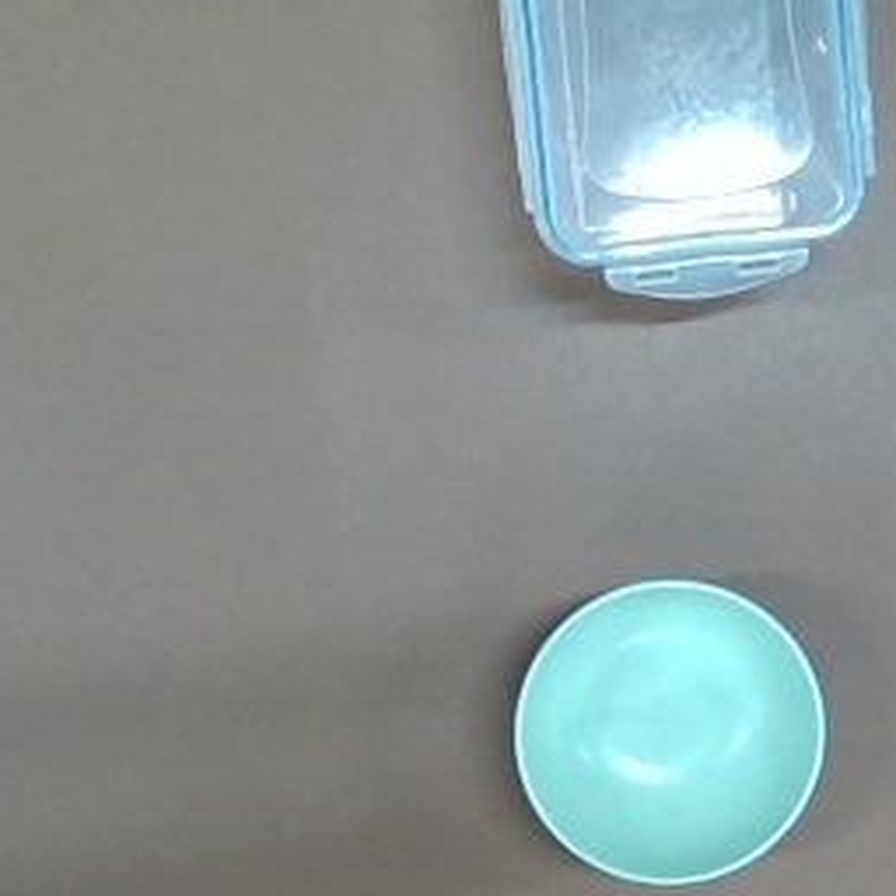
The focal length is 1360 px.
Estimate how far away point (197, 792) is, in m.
0.637
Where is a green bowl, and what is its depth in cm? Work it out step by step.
Position in the image: (673, 712)
Edges: (516, 733), (824, 733)
Apparent size = 824 − 516 = 308 px
Actual size ≈ 13.8 cm
Distance = focal length × actual size ÷ apparent size = 1360 × 13.8 ÷ 308 = 60.9 cm
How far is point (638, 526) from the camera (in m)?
0.623
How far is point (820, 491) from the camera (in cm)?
62.2
